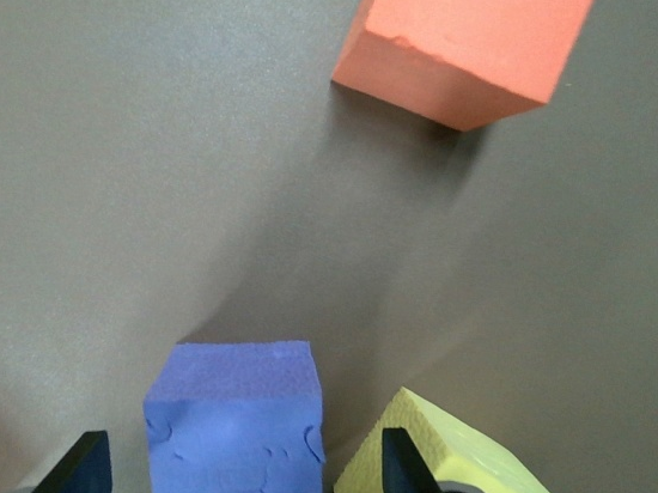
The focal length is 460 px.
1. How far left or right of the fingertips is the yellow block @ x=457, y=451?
0.074 metres right
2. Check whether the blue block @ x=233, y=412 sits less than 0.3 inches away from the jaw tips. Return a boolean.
false
